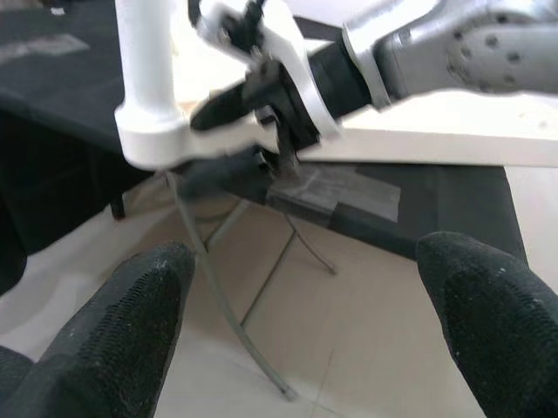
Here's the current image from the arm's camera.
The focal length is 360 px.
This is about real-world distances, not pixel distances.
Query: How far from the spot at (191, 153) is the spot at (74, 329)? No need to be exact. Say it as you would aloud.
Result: two hundred sixty millimetres
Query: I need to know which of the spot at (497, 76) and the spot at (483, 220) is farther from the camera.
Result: the spot at (483, 220)
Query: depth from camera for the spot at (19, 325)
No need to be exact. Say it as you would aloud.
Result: eight hundred twenty-six millimetres
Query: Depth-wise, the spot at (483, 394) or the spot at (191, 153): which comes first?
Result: the spot at (483, 394)
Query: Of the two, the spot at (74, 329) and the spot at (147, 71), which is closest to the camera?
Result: the spot at (74, 329)
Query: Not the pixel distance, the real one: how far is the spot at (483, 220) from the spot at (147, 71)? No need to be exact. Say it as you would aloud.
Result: three hundred ten millimetres
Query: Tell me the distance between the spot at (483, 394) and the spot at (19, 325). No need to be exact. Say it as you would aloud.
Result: one thousand thirty-three millimetres
